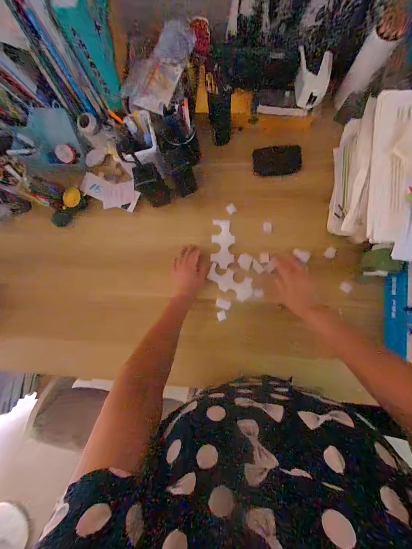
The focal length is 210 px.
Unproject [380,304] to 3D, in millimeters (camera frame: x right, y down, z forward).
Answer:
(414, 73, 491)

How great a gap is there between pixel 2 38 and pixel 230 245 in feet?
2.21

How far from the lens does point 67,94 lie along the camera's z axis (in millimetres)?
505

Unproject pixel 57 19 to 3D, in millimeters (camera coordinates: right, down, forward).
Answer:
(-285, -490, 396)

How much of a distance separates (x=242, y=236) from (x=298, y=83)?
0.39m

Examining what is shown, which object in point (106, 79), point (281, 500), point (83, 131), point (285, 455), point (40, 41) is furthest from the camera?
point (83, 131)

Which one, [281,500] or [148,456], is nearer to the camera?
[281,500]

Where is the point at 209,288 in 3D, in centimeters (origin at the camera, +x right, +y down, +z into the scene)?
(0.8, 3.8, 54.8)

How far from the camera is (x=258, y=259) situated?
1.796 ft

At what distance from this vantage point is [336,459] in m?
0.20

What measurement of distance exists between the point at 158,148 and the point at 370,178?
0.46 m

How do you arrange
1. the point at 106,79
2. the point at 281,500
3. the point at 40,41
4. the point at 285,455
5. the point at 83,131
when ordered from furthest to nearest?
the point at 83,131 → the point at 106,79 → the point at 40,41 → the point at 285,455 → the point at 281,500

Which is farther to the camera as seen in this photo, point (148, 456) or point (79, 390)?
point (79, 390)

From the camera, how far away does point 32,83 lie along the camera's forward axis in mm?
510

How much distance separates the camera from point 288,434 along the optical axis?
0.23 meters

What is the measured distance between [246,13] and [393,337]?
2.698 ft

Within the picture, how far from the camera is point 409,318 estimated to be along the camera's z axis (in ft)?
1.53

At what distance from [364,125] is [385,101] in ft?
0.14

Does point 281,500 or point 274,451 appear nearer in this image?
point 281,500

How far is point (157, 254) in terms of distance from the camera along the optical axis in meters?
0.53

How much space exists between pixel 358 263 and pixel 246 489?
522 millimetres

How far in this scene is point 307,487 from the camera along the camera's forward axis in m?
0.19

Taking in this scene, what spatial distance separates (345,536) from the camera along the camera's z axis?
0.16m
